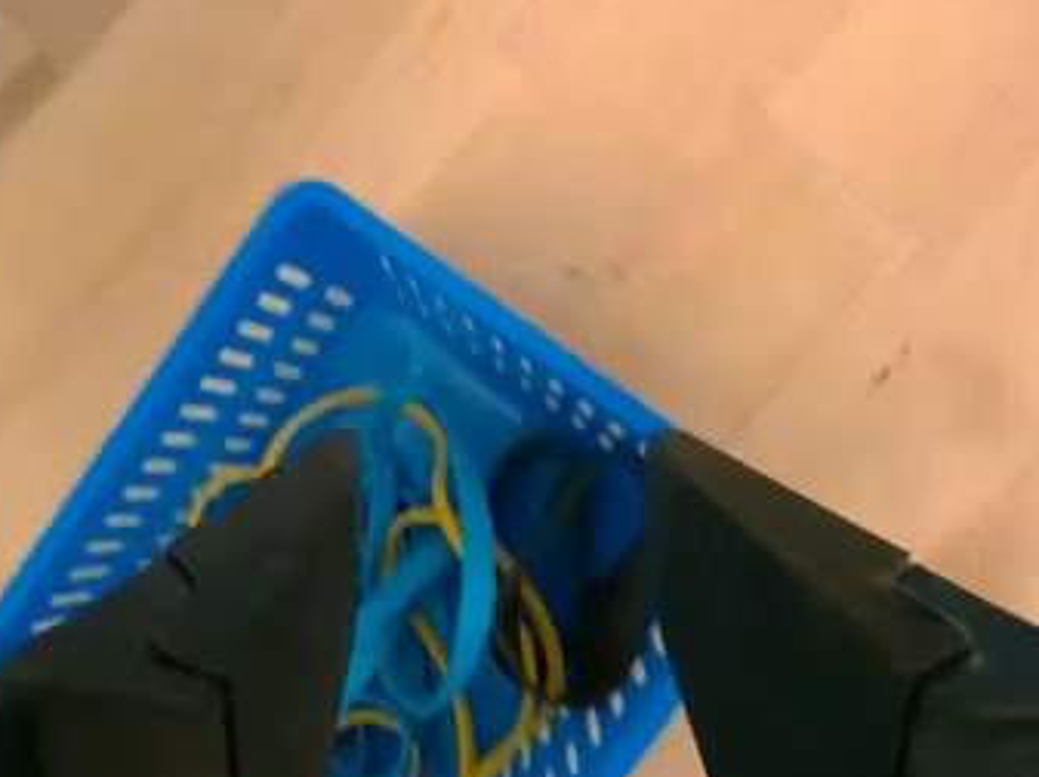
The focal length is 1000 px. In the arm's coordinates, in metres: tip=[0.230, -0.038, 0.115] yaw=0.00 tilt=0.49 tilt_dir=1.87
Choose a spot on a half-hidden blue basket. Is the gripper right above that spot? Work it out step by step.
Half-hidden blue basket: pixel (331, 303)
Where the gripper would land: (537, 448)
Gap right in the image ≈ -0.046 m
Gap up in the image ≈ 0.034 m
Image right, in the arm's axes = (cos(yaw), sin(yaw)) = (cos(0.00), sin(0.00)) = (1.000, 0.000)
Image up, in the arm's axes = (-sin(yaw), cos(yaw)) = (0.000, 1.000)
Move = gap right × image right + gap up × image up = -0.046 × (1.000, 0.000) + 0.034 × (0.000, 1.000) = (-0.046, 0.034) m
Goal = tip + move = (0.230, -0.038) + (-0.046, 0.034) = (0.184, -0.004) m
Distance to move = √((-0.046)² + 0.034²) = 0.057 m
Lined up (within 0.02 m)? 0.057 ≥ 0.02, so no
